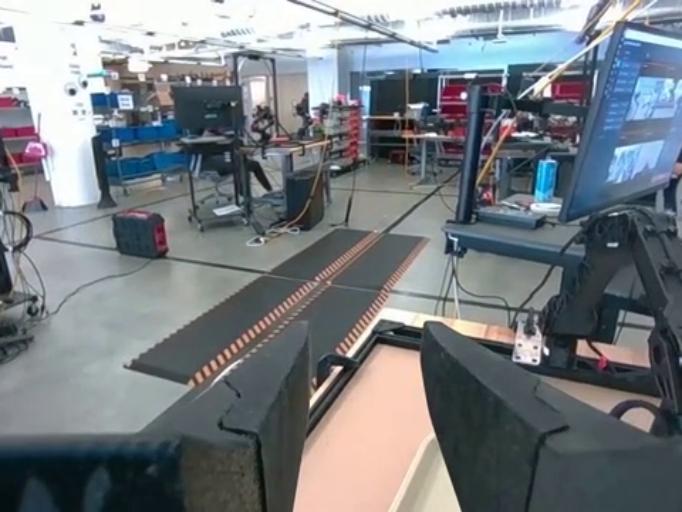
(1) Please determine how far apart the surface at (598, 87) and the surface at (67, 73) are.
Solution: 6.94 meters
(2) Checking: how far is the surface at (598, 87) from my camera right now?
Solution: 1.01 meters
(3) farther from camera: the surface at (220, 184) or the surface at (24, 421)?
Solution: The surface at (220, 184)
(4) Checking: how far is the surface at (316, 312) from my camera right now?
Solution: 3.36 meters
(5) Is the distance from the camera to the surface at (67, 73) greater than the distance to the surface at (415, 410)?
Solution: Yes
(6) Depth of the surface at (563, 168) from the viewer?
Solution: 1.70 meters
